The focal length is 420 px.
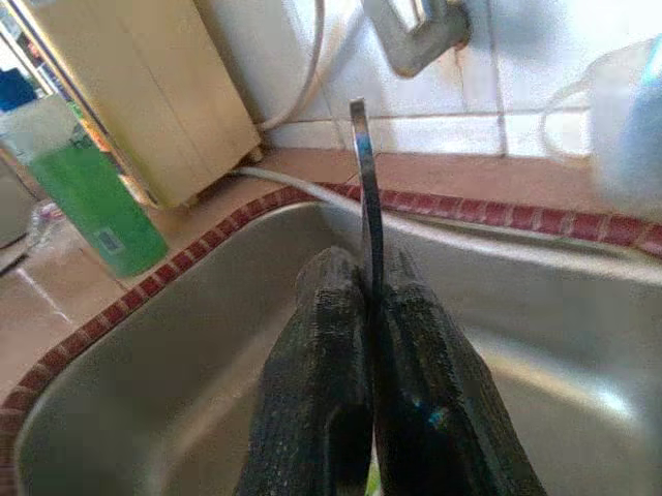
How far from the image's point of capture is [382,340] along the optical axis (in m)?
0.070

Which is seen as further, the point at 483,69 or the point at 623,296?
the point at 483,69

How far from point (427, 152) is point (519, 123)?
0.095 m

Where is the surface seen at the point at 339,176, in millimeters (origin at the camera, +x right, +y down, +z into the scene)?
(7, -71, 430)

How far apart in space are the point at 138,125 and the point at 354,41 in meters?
0.232

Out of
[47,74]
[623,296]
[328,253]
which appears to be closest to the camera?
[328,253]

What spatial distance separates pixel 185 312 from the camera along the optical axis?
0.417 m

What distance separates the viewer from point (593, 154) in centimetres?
24.3

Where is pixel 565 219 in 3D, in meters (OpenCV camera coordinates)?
(0.145, -0.016, 0.259)

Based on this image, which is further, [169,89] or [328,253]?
[169,89]

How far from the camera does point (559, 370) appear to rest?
0.315 metres

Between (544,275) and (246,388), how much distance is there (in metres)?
0.324

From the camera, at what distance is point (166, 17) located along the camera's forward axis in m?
0.428

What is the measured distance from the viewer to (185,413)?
42.2 cm

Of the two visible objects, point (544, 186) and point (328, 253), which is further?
point (544, 186)

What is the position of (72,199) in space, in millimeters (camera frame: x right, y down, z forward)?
(-233, -40, 371)

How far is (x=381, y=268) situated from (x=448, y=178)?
0.949 feet

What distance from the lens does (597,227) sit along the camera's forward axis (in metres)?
0.244

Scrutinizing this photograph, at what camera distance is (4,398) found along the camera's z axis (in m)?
0.330

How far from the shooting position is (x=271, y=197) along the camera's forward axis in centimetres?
45.2

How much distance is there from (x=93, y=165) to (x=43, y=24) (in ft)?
0.426

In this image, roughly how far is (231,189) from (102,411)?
10.48 inches

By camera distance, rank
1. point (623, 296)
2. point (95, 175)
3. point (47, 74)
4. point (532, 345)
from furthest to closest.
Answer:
point (47, 74) > point (95, 175) > point (532, 345) > point (623, 296)
